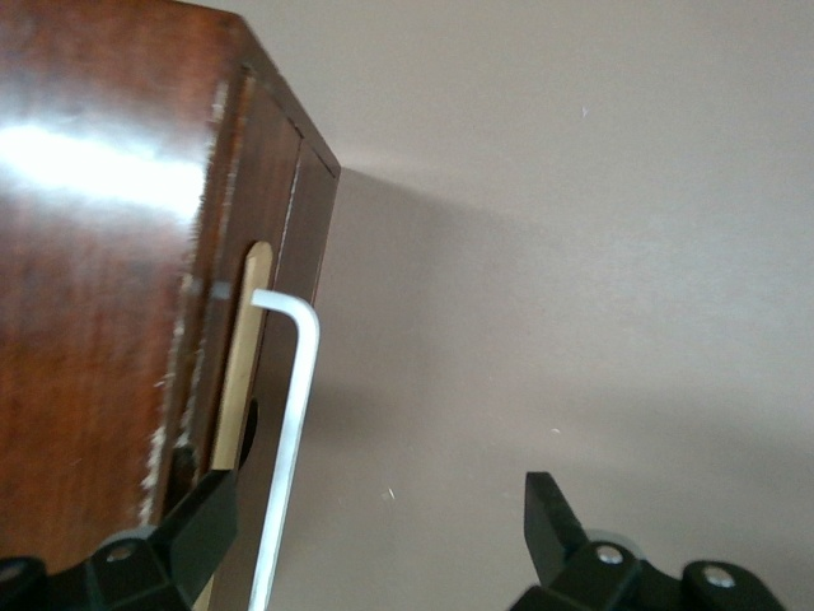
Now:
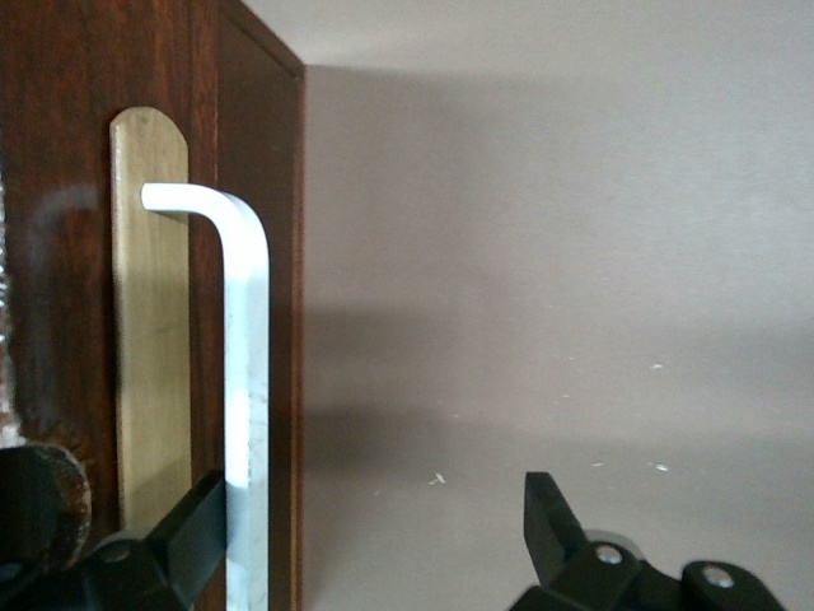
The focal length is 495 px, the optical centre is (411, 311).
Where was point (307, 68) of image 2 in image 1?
[341, 169]
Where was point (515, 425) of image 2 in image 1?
[453, 460]
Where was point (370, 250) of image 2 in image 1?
[366, 316]
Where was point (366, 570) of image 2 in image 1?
[321, 561]
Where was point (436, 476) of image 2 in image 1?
[388, 491]
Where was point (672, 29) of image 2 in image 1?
[597, 207]
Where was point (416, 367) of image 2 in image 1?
[387, 408]
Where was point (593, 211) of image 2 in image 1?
[529, 317]
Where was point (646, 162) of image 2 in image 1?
[569, 290]
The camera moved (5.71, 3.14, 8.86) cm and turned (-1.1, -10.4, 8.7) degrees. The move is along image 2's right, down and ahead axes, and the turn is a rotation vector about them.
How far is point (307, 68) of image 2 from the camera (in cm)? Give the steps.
In image 1: (341, 169)
Lens distortion: small
With the camera's turn undone = (341, 169) rotated by (1.1, 10.4, -8.7) degrees = (410, 166)
Parallax in x = 410 − 307 = 103 px
Pixels from centre = 410 − 411 = -1 px
Depth = (focal length × move right − pixels from centre × move ahead) / parallax = (495 × 5.71 − (-1) × 8.86) / 103 = (2826.45 − (-8.86)) / 103 = 2835.31 / 103 = 27.5 cm
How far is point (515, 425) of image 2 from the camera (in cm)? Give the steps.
In image 1: (453, 460)
Lens distortion: small
With the camera's turn undone = (453, 460) rotated by (1.1, 10.4, -8.7) degrees = (568, 440)
Parallax in x = 568 − 515 = 53 px
Pixels from centre = 568 − 411 = 157 px
Depth = (focal length × move right − pixels from centre × move ahead) / parallax = (495 × 5.71 − 157 × 8.86) / 53 = (2826.45 − 1391.02) / 53 = 1435.43 / 53 = 27.1 cm
